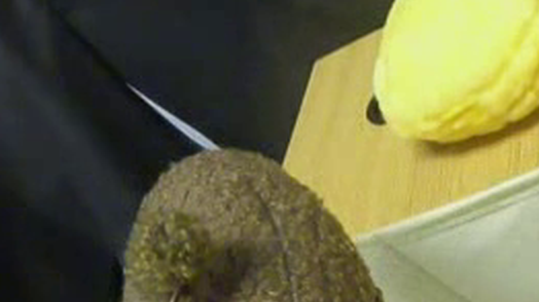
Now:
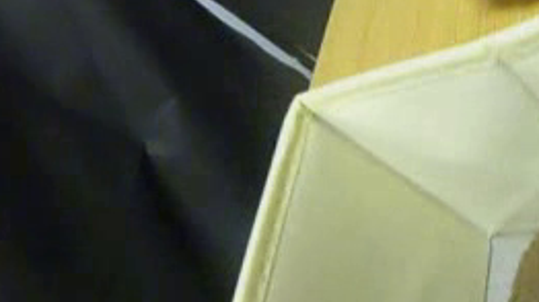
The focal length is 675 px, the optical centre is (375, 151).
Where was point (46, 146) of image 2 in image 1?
[22, 253]
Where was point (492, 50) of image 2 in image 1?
[383, 237]
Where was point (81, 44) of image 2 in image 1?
[57, 158]
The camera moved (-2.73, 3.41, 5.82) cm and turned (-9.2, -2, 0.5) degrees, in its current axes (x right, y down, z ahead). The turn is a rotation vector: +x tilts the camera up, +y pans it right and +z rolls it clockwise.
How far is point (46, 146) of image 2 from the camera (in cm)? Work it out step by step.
Match in image 1: (22, 253)
Lens distortion: too large to triangulate
Depth: about 74.2 cm
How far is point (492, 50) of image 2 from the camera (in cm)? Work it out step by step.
Match in image 1: (383, 237)
Lens distortion: too large to triangulate
Depth: about 21.7 cm
